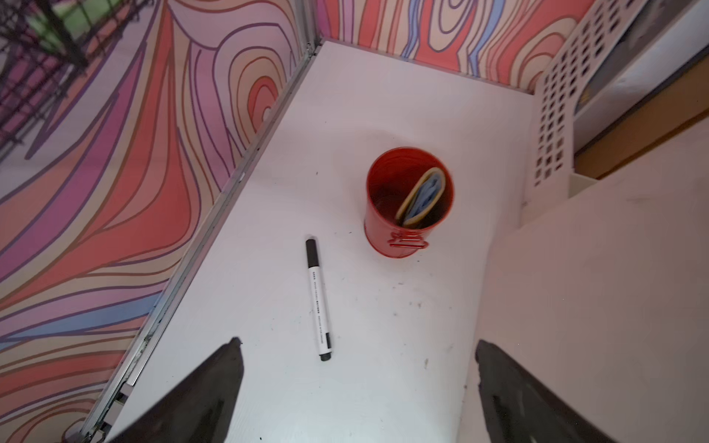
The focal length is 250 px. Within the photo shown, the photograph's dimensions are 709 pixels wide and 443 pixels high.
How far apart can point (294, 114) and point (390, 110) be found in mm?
176

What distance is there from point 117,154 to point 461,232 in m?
0.435

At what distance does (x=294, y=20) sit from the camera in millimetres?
487

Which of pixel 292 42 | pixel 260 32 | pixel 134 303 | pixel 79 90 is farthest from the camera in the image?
pixel 292 42

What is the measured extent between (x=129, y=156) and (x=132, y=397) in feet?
0.895

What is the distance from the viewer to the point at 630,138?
0.282m

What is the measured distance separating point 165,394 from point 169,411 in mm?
341

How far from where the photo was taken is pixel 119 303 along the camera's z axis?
321 millimetres

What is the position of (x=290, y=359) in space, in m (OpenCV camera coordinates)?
(-0.081, 0.166, 0.310)

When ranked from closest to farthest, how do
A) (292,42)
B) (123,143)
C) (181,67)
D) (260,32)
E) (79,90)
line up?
(79,90) → (123,143) → (181,67) → (260,32) → (292,42)

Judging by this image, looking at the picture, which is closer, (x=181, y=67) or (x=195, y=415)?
(x=195, y=415)

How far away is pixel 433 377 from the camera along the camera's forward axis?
29.8 centimetres

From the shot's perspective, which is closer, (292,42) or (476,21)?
(476,21)

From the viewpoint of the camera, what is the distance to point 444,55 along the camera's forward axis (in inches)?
19.01

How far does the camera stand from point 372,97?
46.4 cm

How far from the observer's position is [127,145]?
0.913 ft

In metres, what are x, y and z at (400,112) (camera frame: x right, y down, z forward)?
(0.082, -0.181, 0.450)

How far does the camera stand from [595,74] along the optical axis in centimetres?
31.1

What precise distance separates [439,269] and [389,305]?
85 millimetres

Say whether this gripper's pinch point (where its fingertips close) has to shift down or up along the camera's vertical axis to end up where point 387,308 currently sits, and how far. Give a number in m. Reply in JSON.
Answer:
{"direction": "down", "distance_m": 0.062}

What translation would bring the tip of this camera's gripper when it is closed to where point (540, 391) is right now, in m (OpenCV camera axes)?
(0.052, -0.005, -0.026)

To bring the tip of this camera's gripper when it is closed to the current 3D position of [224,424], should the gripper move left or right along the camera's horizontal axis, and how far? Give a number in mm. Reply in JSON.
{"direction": "left", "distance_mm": 47}

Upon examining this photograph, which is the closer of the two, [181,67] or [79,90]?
[79,90]

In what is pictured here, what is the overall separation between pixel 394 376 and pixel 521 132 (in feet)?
1.364

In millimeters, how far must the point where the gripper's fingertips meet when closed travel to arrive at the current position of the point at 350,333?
240

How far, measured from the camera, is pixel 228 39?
0.361 m

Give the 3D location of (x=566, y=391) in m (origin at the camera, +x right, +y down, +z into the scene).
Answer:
(0.149, 0.115, 0.174)
